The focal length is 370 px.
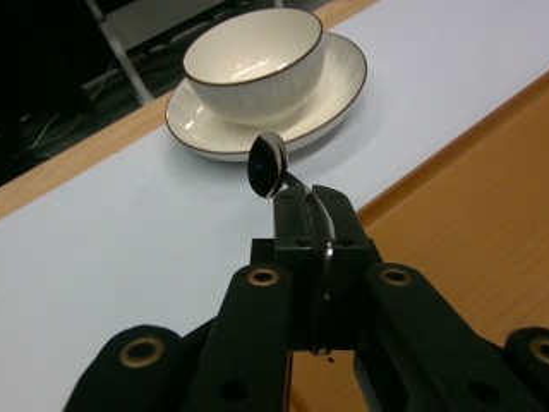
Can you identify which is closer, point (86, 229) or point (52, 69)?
point (86, 229)

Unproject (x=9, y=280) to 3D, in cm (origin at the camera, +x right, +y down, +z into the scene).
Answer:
(-21.2, 6.0, 29.4)

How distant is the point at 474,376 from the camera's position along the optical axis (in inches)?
2.01

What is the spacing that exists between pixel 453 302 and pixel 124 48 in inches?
67.60

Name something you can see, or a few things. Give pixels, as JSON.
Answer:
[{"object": "small metal spoon", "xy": [270, 163]}]

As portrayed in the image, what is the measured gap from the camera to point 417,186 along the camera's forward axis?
0.818ft

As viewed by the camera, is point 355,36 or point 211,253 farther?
point 355,36

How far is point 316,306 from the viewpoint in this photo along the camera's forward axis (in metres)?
0.083

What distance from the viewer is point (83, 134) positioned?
1702 mm

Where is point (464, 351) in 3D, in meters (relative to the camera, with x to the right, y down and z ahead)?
(0.028, 0.022, 0.056)

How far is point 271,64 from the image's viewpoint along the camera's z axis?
1.121 feet

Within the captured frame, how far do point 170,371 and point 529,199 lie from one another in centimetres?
24.2

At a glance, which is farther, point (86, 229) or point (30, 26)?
point (30, 26)

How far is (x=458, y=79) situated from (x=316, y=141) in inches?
5.31

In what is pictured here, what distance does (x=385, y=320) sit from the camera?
0.215 ft

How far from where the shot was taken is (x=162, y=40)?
204.9 centimetres

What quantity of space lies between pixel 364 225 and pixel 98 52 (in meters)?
1.957

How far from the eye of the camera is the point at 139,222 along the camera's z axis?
0.986 ft
